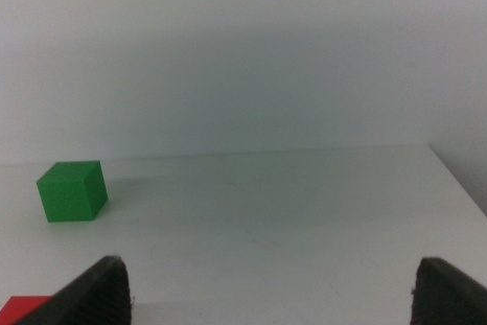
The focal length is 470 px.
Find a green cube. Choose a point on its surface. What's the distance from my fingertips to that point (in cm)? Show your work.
Where the fingertips would meet: pixel (269, 291), depth ≈ 11.9 cm
Green cube: pixel (71, 191), depth ≈ 50.8 cm
Forward = object depth - fingertip depth = 50.8 - 11.9 = 38.9 cm
Right of the fingertips ≈ -18.9 cm
Down from the fingertips ≈ -0.3 cm
Total distance = √(forward² + right² + down²) = √(38.9² + (-18.9)² + (-0.3)²) = 43.2 cm
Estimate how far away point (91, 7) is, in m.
0.59
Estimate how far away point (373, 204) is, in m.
0.52
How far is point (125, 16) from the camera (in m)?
0.60
